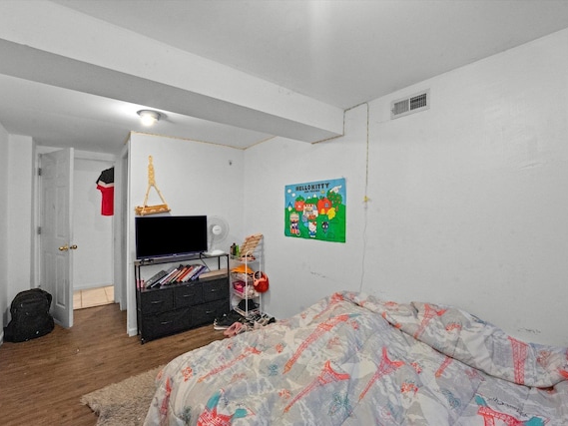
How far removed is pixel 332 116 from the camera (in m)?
2.61

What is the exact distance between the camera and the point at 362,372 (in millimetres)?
1468

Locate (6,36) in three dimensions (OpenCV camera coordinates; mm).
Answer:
(-1243, -794, 1280)

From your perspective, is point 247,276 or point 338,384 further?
point 247,276

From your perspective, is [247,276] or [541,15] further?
[247,276]

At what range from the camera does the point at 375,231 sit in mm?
2424

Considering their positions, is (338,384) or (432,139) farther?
(432,139)

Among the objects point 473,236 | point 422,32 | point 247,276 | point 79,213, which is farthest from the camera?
point 79,213

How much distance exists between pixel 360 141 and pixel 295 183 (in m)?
0.98

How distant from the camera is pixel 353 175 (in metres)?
2.61

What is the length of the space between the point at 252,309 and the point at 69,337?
84.5 inches

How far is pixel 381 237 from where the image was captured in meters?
2.38

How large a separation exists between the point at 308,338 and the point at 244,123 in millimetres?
1765

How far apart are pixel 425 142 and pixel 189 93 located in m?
1.76

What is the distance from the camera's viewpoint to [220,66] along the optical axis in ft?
6.23

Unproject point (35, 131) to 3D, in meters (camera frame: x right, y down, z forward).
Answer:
(-3.00, -0.99, 3.43)

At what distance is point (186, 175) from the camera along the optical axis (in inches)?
149

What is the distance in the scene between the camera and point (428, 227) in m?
2.07

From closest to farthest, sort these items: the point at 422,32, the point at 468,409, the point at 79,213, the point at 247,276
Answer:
the point at 468,409 → the point at 422,32 → the point at 247,276 → the point at 79,213

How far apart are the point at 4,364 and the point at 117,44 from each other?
3.21 m

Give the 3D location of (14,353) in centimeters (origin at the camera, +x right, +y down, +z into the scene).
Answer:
(-280, 146, 297)

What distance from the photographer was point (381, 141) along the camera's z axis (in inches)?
93.9

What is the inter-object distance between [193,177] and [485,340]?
3571mm
